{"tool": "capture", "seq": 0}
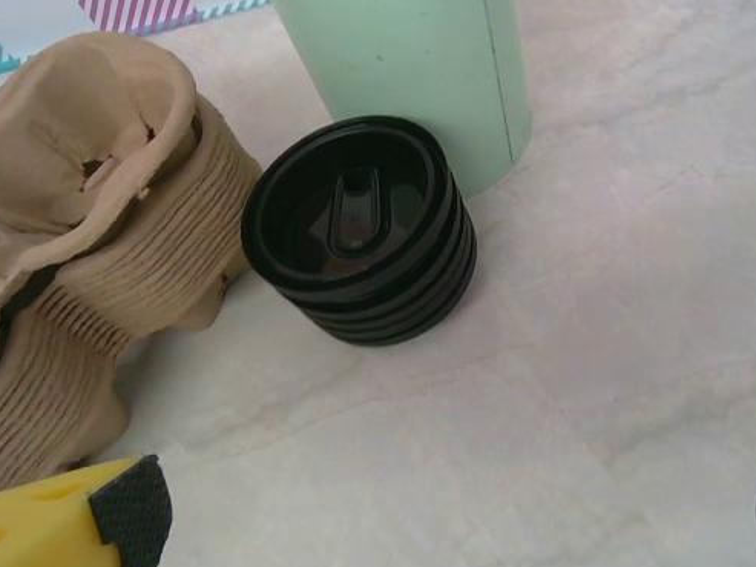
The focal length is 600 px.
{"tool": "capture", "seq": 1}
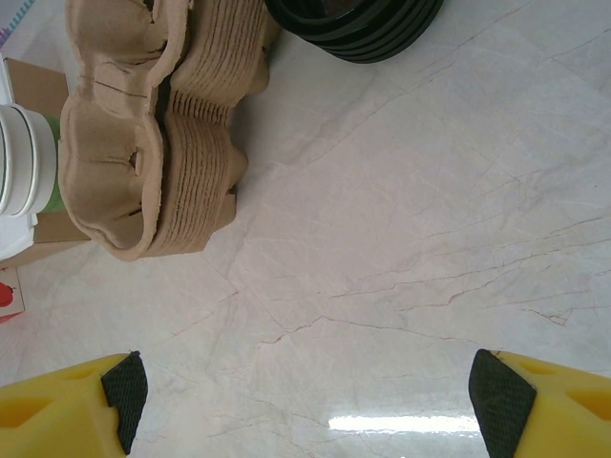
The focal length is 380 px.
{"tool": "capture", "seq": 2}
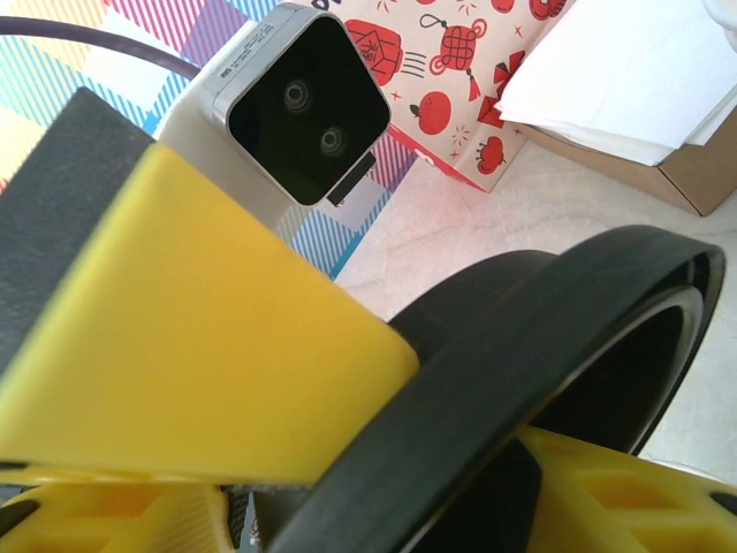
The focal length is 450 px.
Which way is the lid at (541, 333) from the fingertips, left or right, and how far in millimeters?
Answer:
right 16 millimetres
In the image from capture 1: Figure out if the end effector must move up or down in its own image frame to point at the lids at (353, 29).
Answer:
up
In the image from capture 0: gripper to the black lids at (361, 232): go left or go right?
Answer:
left
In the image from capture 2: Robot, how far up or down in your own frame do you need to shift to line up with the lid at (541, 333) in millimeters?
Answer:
up 48 millimetres
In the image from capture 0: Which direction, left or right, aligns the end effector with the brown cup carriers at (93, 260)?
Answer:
left
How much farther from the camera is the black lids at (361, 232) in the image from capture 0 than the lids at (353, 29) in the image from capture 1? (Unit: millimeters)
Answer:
72 millimetres
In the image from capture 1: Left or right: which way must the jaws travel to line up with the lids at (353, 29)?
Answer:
right
